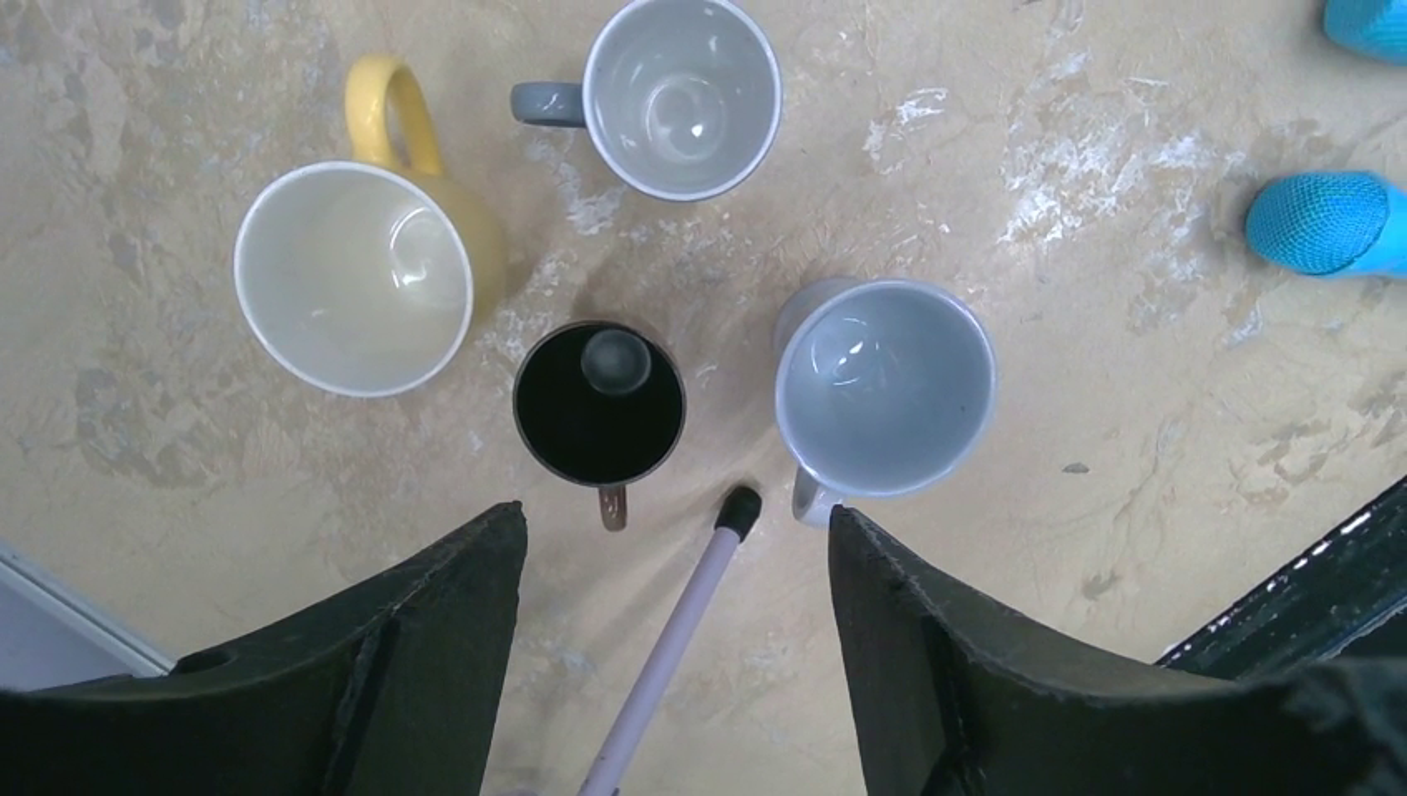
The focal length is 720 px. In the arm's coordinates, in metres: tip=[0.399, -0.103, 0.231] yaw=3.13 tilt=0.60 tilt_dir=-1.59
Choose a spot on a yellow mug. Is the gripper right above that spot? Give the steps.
Yellow mug: at (369, 241)
Going straight down, the gripper lands at: (690, 347)
Error right in the picture ≈ -0.152 m
Error up in the picture ≈ 0.050 m
Picture right, in the arm's axes = (cos(yaw), sin(yaw)) = (cos(3.13), sin(3.13)) = (-1.000, 0.012)
Picture up, in the arm's axes = (-sin(yaw), cos(yaw)) = (-0.012, -1.000)
Move = error right · picture right + error up · picture up = -0.152 · (-1.000, 0.012) + 0.050 · (-0.012, -1.000) = (0.151, -0.052) m
New position = tip + move = (0.399, -0.103) + (0.151, -0.052) = (0.550, -0.155) m
Length of the move = √(0.151² + (-0.052)²) = 0.160 m
Lined up (within 0.02 m)? 0.160 ≥ 0.02, so no
